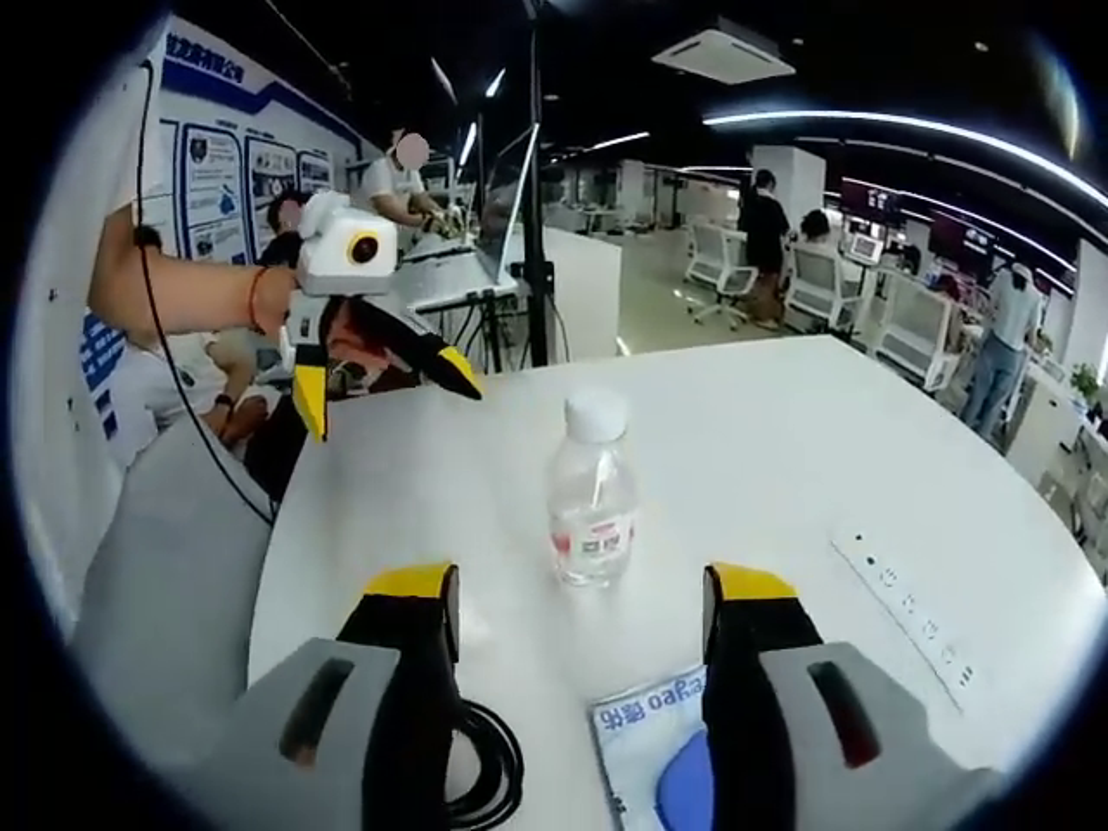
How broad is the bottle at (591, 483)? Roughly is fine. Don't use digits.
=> Five centimetres.
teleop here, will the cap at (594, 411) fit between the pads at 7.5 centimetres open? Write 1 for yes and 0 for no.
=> 1
